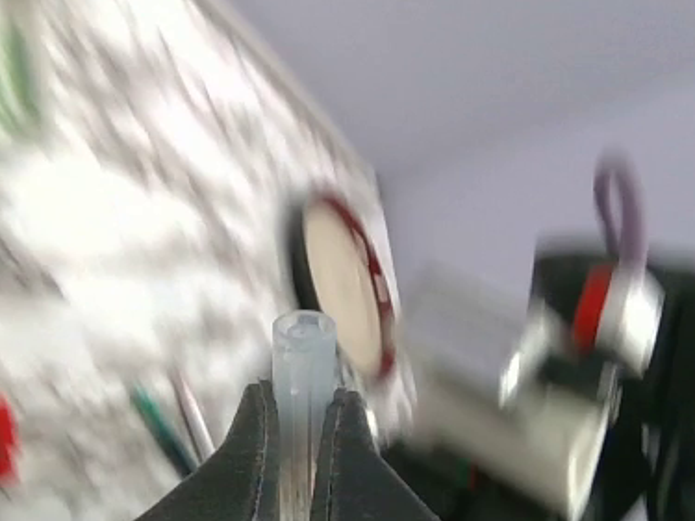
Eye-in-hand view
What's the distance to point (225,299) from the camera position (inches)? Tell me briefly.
Measured from the camera, point (225,299) is 20.3 in away.
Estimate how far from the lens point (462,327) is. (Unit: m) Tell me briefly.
Point (462,327) has a depth from the camera of 0.189 m.
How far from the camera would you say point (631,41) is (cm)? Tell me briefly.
Measured from the camera, point (631,41) is 81.4 cm away.
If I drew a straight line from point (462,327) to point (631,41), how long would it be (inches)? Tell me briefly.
The real-world distance between point (462,327) and point (631,41) is approximately 28.8 in.
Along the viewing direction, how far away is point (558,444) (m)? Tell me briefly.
Measured from the camera, point (558,444) is 0.202 m away.
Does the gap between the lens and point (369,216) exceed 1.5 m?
No.
